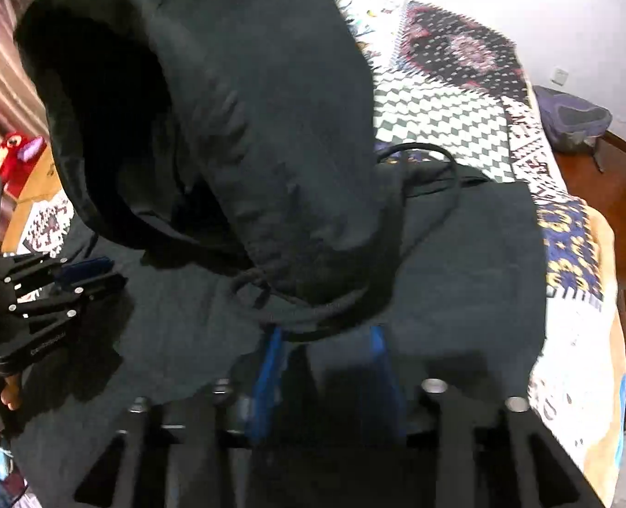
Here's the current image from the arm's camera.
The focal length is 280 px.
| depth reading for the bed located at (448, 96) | 327 millimetres |
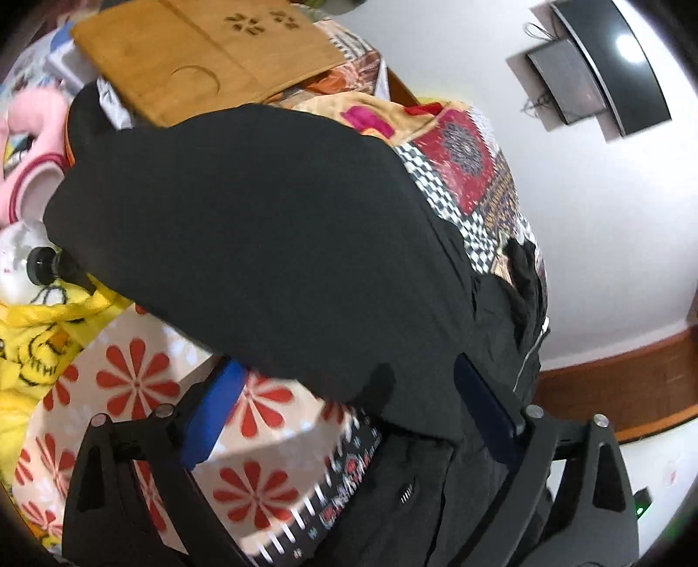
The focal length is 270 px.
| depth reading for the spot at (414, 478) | 143 millimetres |
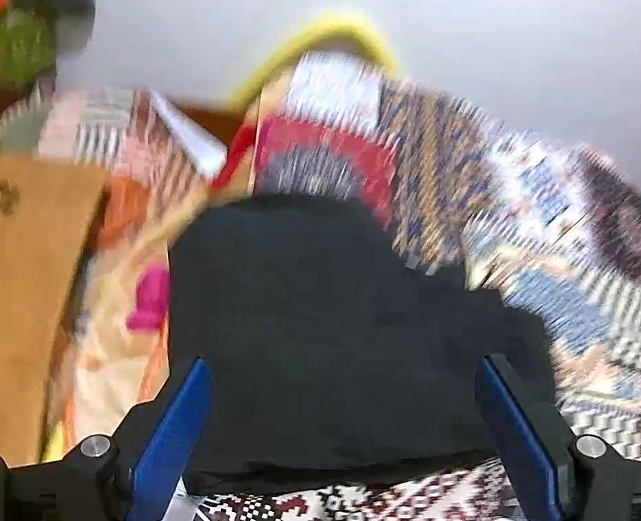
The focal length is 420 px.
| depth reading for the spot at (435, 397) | 228 millimetres |
